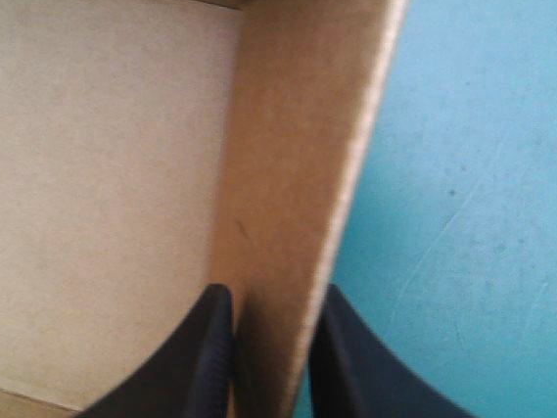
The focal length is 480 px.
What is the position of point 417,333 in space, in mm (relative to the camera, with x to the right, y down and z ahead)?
(55, 49, 195)

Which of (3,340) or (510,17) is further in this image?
(3,340)

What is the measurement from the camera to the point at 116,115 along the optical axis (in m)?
0.189

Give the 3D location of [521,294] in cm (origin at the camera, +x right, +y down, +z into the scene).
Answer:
(9.2, 3.2, 18.9)

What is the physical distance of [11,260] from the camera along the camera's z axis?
204 millimetres

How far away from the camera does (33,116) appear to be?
0.629ft

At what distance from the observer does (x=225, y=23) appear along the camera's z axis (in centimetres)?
17.8

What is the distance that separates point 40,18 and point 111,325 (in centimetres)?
12.7

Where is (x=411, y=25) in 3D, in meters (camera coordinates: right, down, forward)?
(0.048, -0.066, 0.175)

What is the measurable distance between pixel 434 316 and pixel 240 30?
0.132 m

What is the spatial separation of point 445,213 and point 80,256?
0.484ft

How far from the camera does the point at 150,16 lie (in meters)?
0.180

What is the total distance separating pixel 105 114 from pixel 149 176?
3.0cm

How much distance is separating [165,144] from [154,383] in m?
0.127

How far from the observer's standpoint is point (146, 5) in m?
0.179

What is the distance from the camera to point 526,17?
17.2 cm

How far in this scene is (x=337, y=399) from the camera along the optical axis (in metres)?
0.088

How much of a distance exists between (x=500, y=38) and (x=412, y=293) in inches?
3.89

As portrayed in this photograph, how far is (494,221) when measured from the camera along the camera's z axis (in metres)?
0.185
